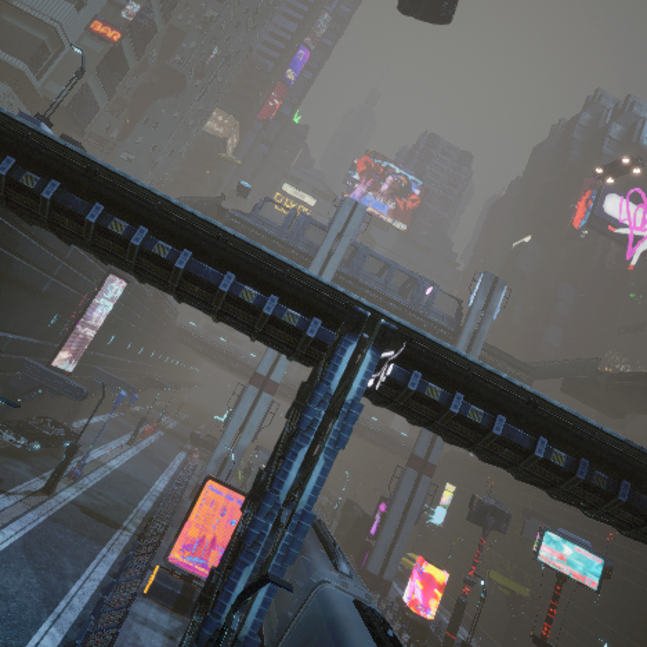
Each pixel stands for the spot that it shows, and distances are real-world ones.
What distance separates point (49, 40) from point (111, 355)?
3016 centimetres

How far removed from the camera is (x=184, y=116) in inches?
2346

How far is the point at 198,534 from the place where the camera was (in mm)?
22506

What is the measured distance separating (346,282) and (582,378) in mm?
25032

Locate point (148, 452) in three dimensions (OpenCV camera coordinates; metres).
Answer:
(-15.61, 11.28, 39.45)

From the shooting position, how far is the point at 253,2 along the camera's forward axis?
209ft

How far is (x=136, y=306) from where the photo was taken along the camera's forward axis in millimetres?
35798

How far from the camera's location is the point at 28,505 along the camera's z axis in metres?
19.5

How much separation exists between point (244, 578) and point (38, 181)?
453 inches

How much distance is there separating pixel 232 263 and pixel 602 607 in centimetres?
3653

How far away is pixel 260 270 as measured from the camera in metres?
11.9

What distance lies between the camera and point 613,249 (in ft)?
251

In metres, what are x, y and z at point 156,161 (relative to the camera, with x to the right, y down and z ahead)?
(-23.26, -22.69, 58.45)

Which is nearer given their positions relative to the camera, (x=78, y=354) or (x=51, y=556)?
(x=51, y=556)

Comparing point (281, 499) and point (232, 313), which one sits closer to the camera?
point (281, 499)

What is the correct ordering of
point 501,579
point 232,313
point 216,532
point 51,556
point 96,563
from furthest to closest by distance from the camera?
point 501,579 → point 216,532 → point 96,563 → point 51,556 → point 232,313

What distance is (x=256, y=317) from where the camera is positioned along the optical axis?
12265 millimetres

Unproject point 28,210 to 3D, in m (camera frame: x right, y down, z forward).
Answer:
(-8.34, -3.19, 11.77)

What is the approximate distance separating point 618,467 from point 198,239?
13364mm

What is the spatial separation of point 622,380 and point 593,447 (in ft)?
109

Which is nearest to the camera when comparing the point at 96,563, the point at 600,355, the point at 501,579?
the point at 96,563

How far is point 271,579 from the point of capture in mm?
9115

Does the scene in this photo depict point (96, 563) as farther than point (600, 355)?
No
